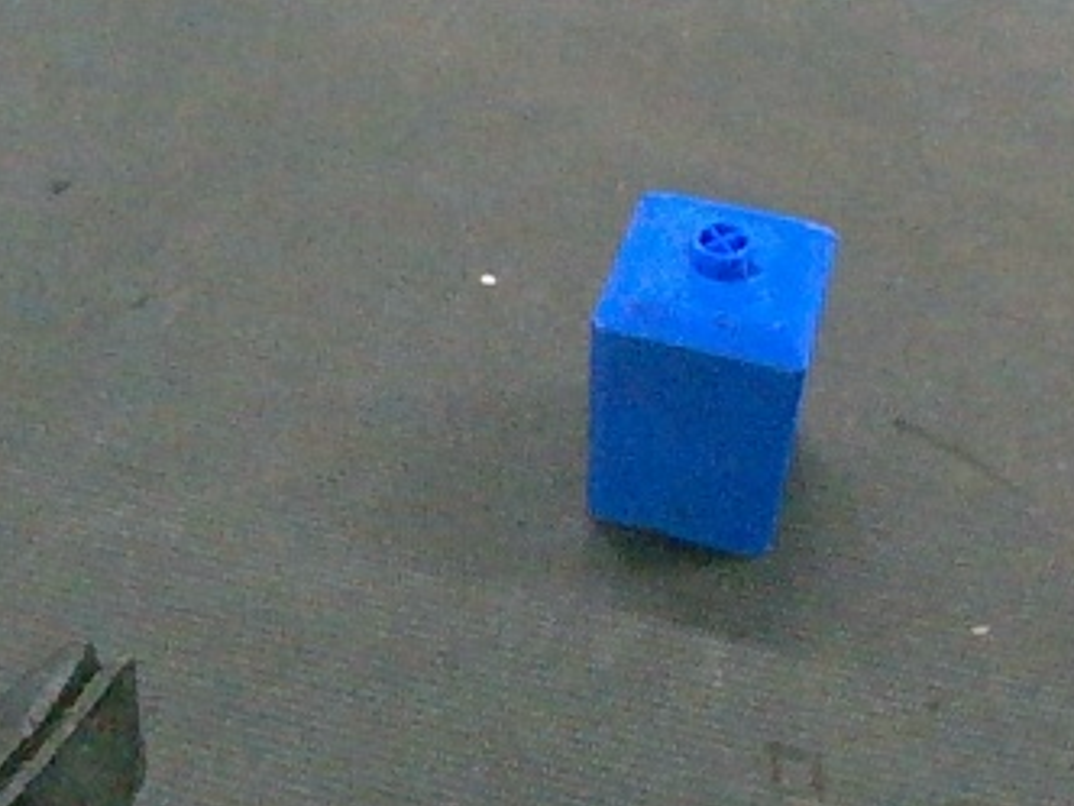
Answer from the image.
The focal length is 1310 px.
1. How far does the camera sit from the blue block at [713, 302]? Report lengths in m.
About 0.277 m.
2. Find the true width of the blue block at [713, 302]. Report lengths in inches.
About 1.8 in.
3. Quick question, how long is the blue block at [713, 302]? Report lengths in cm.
7.9 cm, roughly.
